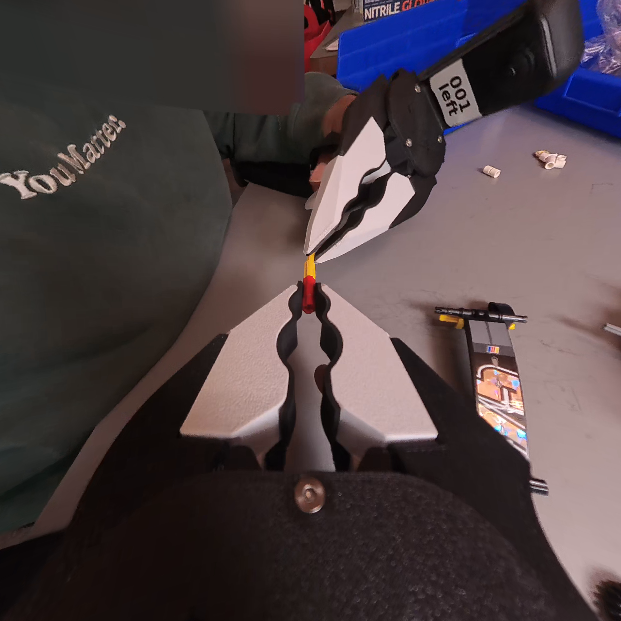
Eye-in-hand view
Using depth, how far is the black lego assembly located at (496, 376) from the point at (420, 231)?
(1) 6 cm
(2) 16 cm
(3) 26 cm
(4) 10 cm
(2)
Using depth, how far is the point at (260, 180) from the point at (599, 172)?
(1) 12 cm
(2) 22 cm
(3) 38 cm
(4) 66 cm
(3)
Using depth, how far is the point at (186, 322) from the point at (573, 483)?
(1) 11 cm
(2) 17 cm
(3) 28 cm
(3)
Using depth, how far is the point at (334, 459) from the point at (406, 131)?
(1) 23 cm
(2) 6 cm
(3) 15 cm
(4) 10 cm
(1)
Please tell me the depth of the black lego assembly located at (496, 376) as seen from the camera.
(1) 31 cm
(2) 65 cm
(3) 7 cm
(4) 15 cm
(4)
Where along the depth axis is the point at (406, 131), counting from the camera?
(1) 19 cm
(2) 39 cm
(1)
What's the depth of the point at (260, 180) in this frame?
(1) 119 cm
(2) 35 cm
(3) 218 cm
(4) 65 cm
(2)
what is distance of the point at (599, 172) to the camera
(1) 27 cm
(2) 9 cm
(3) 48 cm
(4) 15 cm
(1)
